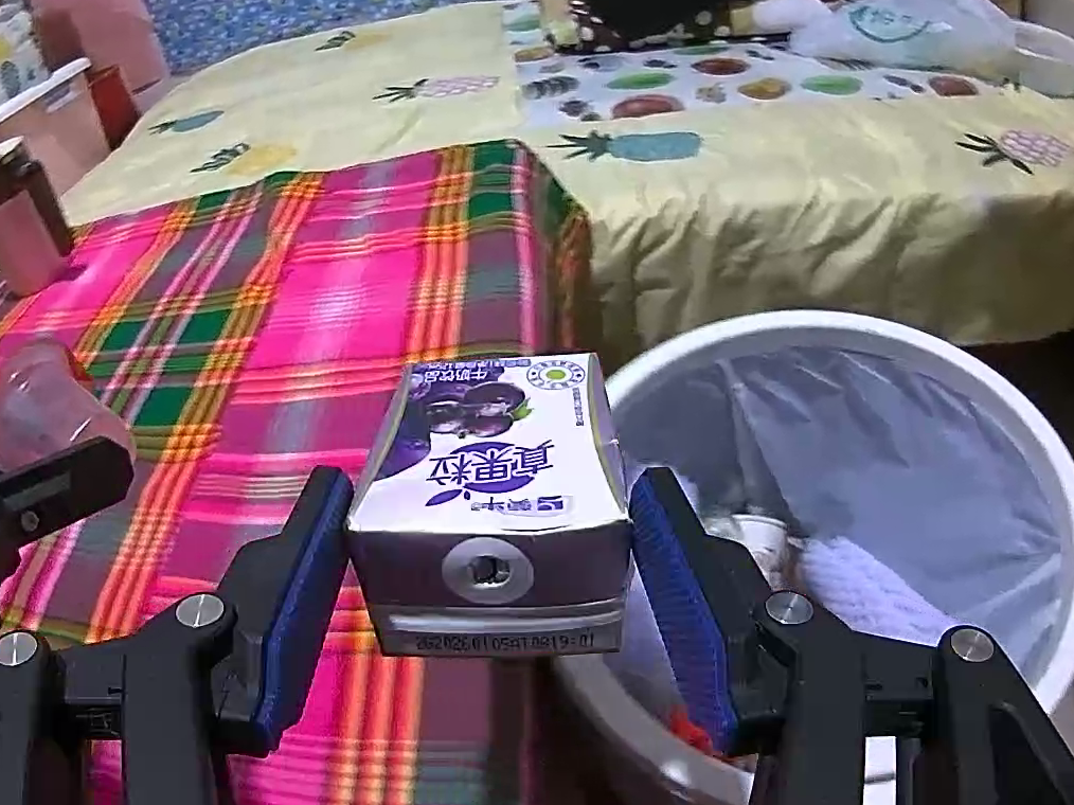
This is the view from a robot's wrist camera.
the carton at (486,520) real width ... 4.9 centimetres
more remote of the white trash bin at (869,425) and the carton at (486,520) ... the white trash bin
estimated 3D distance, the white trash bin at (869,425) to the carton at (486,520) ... 28.5 centimetres
